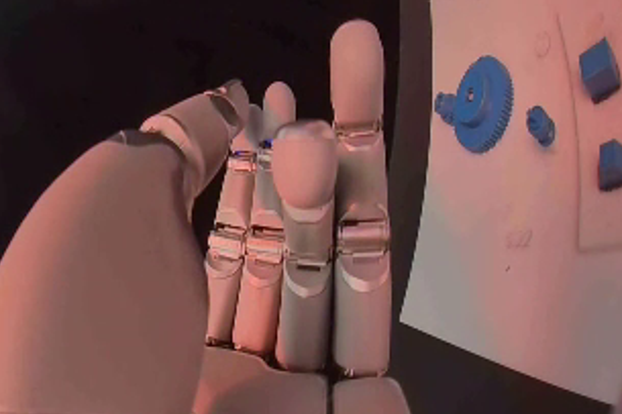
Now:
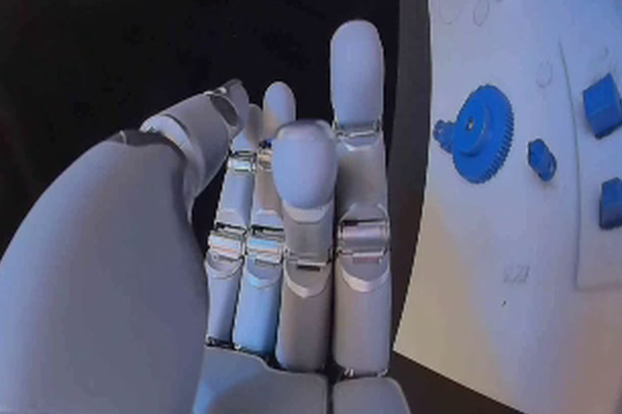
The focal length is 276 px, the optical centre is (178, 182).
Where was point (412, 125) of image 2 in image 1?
[415, 99]
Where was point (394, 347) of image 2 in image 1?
[399, 324]
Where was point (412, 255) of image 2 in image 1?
[417, 228]
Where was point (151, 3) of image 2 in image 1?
out of view
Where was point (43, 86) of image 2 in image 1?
[45, 81]
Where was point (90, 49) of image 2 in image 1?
[91, 43]
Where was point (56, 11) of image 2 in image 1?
[55, 6]
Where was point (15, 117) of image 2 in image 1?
[17, 112]
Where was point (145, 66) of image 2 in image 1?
[147, 57]
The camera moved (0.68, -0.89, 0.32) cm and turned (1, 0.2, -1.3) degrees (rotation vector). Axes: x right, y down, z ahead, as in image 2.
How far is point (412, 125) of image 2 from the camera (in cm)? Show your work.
Match in image 1: (415, 99)
Lens distortion: too large to triangulate
Depth ≈ 25.9 cm
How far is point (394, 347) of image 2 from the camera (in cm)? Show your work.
Match in image 1: (399, 324)
Lens distortion: too large to triangulate
Depth ≈ 18.6 cm
